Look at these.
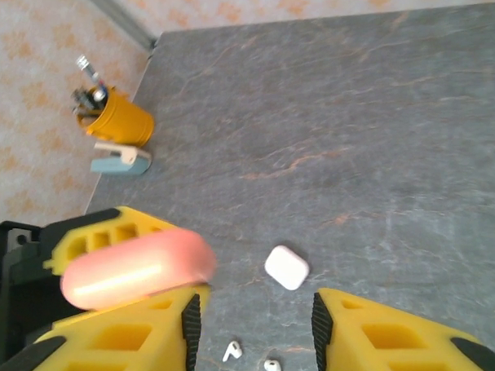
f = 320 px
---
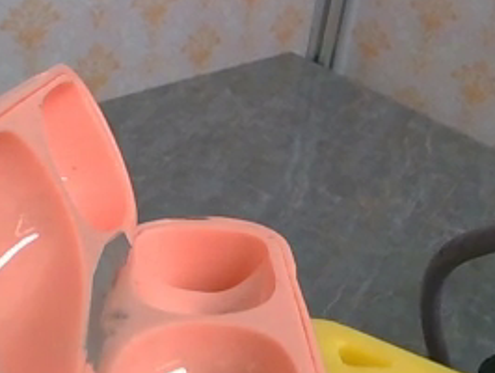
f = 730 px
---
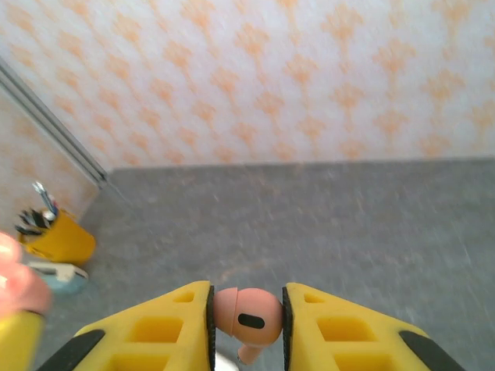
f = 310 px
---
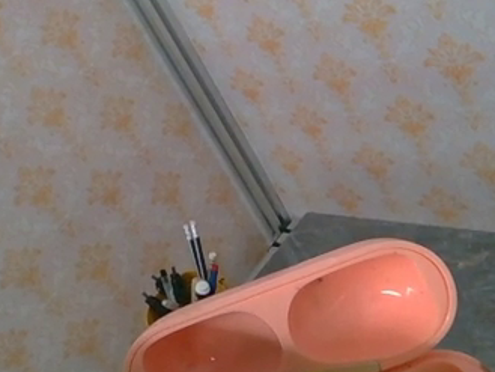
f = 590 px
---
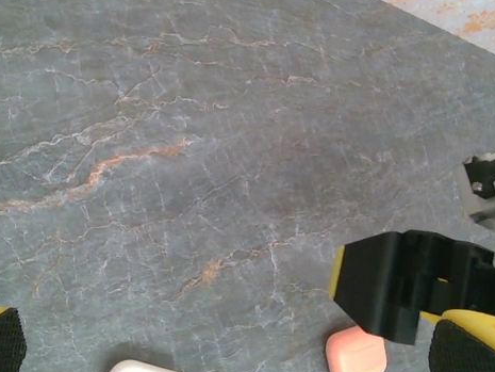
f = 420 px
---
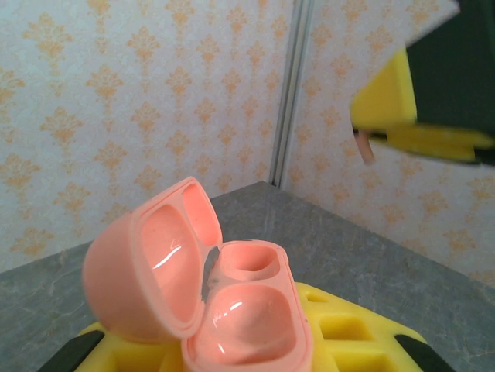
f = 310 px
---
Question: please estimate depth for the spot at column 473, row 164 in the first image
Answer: about 0.38 m

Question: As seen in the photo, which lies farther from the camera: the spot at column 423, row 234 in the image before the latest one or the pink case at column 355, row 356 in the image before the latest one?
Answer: the pink case at column 355, row 356 in the image before the latest one

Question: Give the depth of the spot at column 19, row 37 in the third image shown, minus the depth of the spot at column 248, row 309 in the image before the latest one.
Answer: 0.27 m

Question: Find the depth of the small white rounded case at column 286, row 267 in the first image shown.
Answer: about 0.43 m

